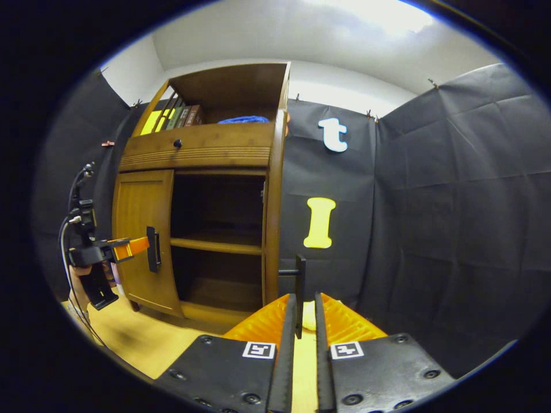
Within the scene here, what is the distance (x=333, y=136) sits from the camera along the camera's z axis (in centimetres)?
106.0

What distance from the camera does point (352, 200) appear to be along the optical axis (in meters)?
1.050

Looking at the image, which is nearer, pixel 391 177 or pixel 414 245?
pixel 414 245

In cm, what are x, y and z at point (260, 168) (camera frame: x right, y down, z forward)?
(-3.9, -10.7, 45.5)

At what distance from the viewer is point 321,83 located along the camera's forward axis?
1.240 meters

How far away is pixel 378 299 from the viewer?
85.7 cm

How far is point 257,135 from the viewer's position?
453 mm

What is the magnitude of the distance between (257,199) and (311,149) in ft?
1.733

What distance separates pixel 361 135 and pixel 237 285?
1.283 meters

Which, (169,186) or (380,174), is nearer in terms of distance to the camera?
(169,186)

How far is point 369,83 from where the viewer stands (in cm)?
131.2

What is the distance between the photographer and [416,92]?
1367mm

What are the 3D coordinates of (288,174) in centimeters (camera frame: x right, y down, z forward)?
(7.6, -21.5, 105.8)

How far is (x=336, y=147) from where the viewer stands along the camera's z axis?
1.053 m

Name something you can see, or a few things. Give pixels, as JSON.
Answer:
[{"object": "light wood floor", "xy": [131, 338]}]

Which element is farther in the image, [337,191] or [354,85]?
[354,85]

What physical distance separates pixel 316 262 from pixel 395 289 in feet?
1.681

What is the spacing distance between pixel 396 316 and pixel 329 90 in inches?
75.32
